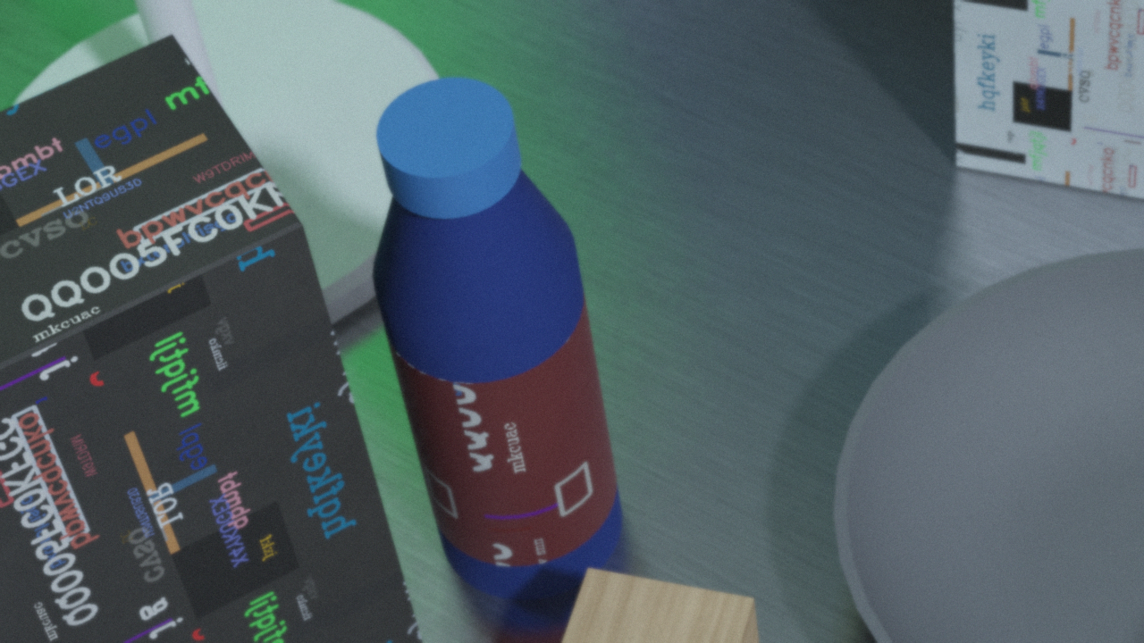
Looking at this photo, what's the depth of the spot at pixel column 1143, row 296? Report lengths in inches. About 27.4 in
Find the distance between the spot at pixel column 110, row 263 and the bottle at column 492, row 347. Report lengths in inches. About 4.0 in
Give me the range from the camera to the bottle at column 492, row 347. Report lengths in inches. About 24.1 in
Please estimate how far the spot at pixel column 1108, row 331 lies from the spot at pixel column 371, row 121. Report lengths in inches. About 8.7 in
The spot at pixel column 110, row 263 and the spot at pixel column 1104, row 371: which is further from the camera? The spot at pixel column 1104, row 371
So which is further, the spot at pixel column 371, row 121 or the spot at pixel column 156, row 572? The spot at pixel column 371, row 121
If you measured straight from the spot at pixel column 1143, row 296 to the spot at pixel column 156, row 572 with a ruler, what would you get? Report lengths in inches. About 10.3 in
